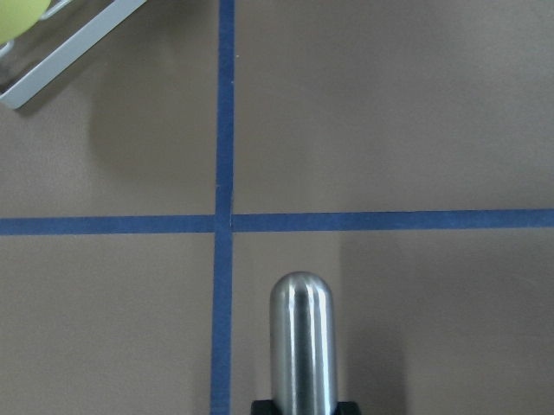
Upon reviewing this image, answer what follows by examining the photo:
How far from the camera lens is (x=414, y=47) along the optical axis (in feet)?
0.766

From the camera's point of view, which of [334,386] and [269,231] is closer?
[334,386]

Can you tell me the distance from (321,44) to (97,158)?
5.77 inches

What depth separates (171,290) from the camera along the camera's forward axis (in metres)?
0.212

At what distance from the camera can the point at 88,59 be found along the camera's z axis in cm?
24.6

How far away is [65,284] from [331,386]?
15.3cm

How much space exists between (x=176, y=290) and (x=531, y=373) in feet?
0.591

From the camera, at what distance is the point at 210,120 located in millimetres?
232

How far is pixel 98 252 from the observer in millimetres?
219

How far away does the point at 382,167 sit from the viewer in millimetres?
219

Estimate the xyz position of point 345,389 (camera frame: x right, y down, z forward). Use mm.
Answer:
(33, 87, 193)

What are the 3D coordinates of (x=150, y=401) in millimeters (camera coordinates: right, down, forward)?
(-64, 96, 201)

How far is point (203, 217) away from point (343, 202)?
0.249 feet

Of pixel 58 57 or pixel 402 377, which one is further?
pixel 58 57

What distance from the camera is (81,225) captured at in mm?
223

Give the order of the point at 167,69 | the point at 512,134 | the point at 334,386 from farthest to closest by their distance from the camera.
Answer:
the point at 167,69 > the point at 512,134 > the point at 334,386

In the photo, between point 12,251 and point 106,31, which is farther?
point 106,31

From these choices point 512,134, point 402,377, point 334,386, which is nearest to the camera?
point 334,386

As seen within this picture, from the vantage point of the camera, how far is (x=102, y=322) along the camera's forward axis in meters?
0.211

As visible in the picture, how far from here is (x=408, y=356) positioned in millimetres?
196

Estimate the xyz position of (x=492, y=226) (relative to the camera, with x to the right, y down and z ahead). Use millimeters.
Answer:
(112, 8, 208)

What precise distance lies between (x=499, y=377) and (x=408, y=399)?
0.149 ft

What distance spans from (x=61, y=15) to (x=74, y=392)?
224 millimetres
